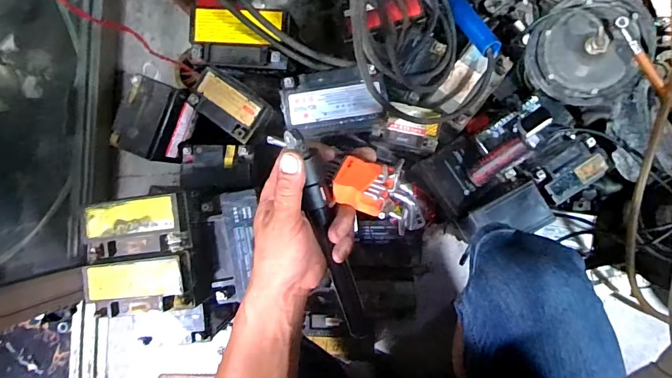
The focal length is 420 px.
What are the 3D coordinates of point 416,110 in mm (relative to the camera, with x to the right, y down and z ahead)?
(131, -128, 678)

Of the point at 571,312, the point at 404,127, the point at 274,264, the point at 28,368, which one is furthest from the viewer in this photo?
the point at 28,368

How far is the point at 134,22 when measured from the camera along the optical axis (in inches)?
34.17

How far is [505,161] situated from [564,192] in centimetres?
10.3

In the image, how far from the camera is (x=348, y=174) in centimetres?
39.4

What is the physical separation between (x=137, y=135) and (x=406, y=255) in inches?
18.63

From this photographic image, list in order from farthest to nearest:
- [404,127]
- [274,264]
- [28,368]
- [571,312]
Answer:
[28,368] > [404,127] > [571,312] > [274,264]

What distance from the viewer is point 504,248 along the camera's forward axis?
18.06 inches

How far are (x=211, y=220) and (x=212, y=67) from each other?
24.1 centimetres

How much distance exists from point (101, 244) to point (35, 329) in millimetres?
546

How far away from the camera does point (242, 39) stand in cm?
60.0

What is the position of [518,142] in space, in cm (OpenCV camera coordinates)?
(28.9, -7.3, 65.6)

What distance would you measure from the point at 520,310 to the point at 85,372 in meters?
0.882

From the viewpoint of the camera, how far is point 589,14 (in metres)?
0.621

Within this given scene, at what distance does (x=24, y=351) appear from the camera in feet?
2.904

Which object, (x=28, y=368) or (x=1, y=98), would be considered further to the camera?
(x=28, y=368)

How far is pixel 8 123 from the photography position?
29.48 inches

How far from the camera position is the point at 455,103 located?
0.708 metres

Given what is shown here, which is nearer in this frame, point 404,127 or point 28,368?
point 404,127

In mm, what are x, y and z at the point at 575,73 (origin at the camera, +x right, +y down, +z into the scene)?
(378, -182, 654)

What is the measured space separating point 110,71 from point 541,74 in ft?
2.658

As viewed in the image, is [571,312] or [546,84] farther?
[546,84]

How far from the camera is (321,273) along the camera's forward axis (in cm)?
40.8
